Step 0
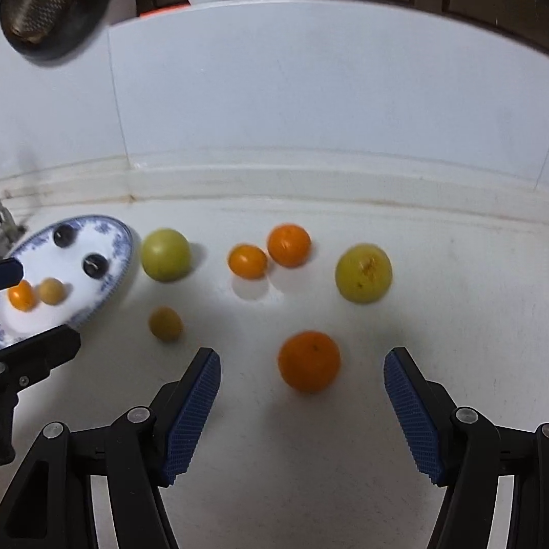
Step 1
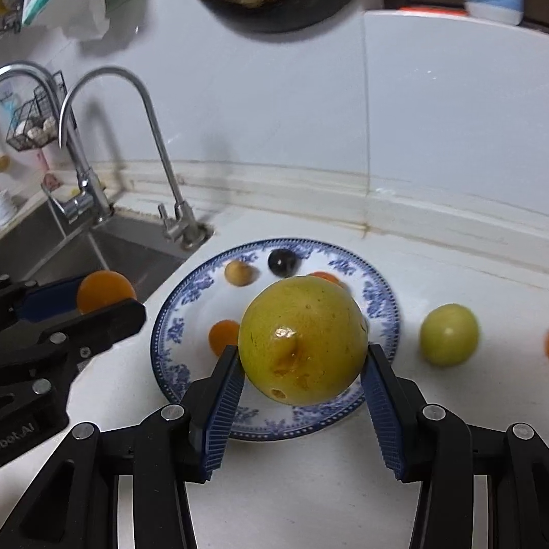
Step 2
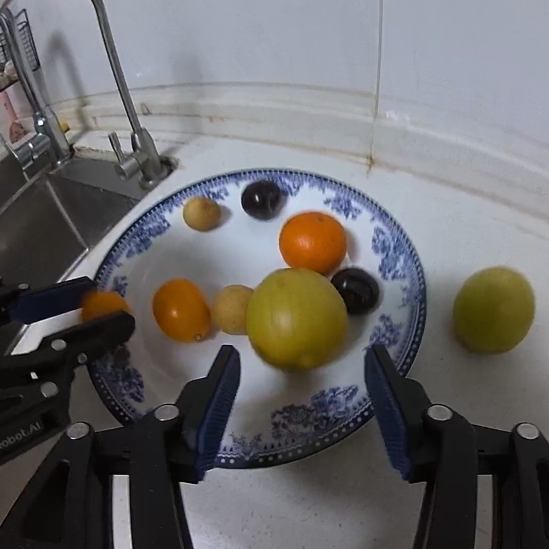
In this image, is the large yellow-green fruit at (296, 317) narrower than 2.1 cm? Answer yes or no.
no
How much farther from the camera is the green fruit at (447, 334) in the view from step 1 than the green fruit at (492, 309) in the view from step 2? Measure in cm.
7.1 cm
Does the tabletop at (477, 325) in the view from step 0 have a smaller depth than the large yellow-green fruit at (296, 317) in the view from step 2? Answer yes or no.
no
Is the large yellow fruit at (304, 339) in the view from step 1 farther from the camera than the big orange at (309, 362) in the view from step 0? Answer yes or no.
no
